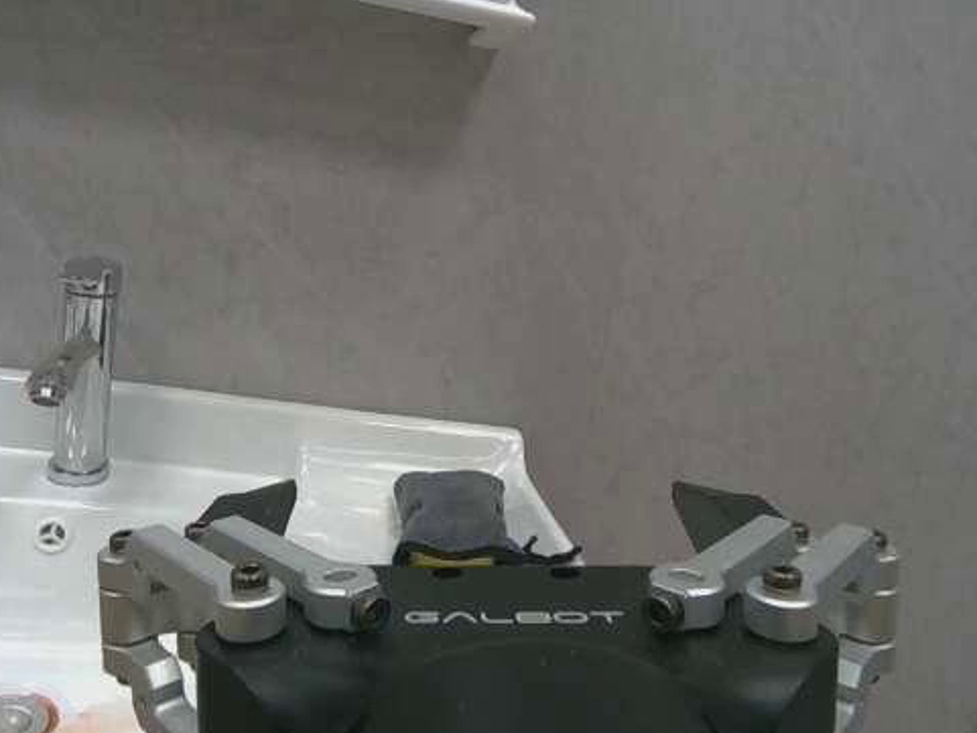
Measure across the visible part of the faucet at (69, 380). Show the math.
Actual size ≈ 19.6 cm
Opposite edges: (63, 484), (78, 259)
Size in pixels = √((78 − 63)² + (484 − 259)²) = 225 px
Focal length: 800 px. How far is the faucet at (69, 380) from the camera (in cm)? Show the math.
Distance = focal length × actual size / size in pixels = 800 × 19.6 / 225 = 69.7 cm
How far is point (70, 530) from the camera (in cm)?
64.0
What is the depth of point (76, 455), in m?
0.68
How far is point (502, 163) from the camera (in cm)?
77.5
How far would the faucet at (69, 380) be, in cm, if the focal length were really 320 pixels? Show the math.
Distance = focal length × actual size / size in pixels = 320 × 19.6 / 225 = 27.9 cm
